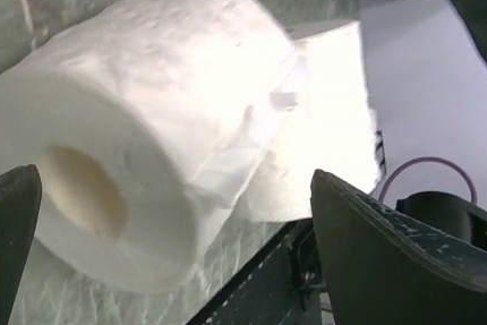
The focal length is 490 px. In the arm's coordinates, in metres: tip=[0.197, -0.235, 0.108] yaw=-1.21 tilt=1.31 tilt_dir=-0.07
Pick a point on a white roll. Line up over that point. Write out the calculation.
White roll: at (143, 108)
Going straight down, the gripper lands at: (159, 179)
Gap right in the picture ≈ -0.008 m
Gap up in the picture ≈ 0.021 m
Picture right, in the arm's axes = (cos(yaw), sin(yaw)) = (cos(-1.21), sin(-1.21)) = (0.353, -0.936)
Picture up, in the arm's axes = (-sin(yaw), cos(yaw)) = (0.936, 0.353)
Move = gap right × picture right + gap up × picture up = -0.008 × (0.353, -0.936) + 0.021 × (0.936, 0.353) = (0.017, 0.015) m
Target = tip + move = (0.197, -0.235) + (0.017, 0.015) = (0.214, -0.220) m
Length of the move = √(0.017² + 0.015²) = 0.023 m
Lined up before the move (within 0.02 m)? 0.023 ≥ 0.02, so no
